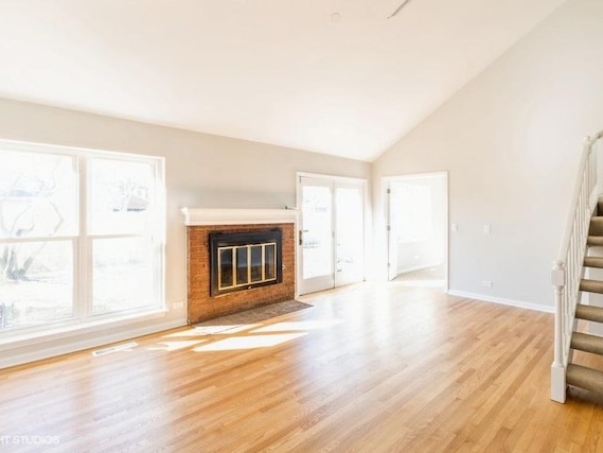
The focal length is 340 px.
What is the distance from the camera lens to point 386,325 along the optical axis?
13.4ft

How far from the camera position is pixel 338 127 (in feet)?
17.1

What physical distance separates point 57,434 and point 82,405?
32cm

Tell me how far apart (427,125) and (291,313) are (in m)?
3.84

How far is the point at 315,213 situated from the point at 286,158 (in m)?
1.10

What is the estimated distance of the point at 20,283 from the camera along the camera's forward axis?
10.6 ft

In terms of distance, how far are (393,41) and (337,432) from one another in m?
3.84

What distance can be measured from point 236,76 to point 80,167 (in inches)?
73.2

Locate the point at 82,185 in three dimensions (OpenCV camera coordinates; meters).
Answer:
(-2.26, -0.43, 3.52)

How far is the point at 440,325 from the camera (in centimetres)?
404

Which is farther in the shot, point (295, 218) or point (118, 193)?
point (295, 218)

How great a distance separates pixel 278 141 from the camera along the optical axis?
509 cm

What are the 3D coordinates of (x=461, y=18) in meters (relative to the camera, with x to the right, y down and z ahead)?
(1.81, -2.35, 3.80)

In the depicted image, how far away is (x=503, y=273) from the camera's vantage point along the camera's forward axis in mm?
4975

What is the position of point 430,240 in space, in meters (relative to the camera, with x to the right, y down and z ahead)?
(3.22, 0.34, 8.35)

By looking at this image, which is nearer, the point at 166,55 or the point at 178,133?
the point at 166,55

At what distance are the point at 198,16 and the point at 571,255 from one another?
11.8 feet

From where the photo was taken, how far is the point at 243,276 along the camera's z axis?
4.69 m

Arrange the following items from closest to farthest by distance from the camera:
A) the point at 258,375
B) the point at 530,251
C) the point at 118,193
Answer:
the point at 258,375 → the point at 118,193 → the point at 530,251

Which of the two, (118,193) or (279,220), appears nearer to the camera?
(118,193)

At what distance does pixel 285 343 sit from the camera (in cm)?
357

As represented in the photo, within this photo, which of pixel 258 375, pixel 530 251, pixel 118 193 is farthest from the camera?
pixel 530 251

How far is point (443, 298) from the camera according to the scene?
5270 mm
